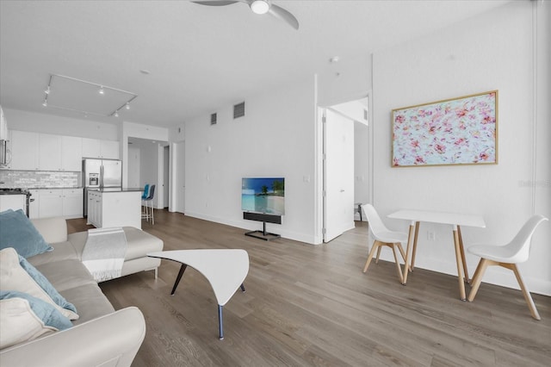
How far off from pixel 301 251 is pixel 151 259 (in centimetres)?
214

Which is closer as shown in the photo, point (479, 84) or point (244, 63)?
point (479, 84)

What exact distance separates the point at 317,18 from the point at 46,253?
3663mm

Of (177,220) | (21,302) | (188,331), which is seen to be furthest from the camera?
(177,220)

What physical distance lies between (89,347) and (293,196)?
3.75m

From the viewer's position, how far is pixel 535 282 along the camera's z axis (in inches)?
95.1

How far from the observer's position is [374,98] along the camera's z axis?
3.49 m

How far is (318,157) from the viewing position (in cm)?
418

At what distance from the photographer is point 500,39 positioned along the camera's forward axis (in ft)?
8.50

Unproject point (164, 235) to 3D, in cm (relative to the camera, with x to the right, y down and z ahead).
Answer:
(-223, 104, 471)

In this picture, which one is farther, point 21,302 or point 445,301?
point 445,301

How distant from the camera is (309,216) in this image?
421 cm

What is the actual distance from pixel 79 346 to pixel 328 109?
4291mm

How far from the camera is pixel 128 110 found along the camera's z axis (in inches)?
245

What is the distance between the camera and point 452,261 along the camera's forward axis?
2871 millimetres

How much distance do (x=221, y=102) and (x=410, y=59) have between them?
398cm

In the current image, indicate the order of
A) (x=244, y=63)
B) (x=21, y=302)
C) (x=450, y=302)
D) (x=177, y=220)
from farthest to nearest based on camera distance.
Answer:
(x=177, y=220), (x=244, y=63), (x=450, y=302), (x=21, y=302)

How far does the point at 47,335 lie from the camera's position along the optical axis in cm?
90

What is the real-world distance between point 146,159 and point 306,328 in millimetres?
9769

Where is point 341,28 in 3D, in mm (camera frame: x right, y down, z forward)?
(808, -1896, 2889)

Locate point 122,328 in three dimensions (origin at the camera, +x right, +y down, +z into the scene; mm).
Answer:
(-623, 592, 960)

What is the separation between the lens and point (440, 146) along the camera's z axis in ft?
9.58
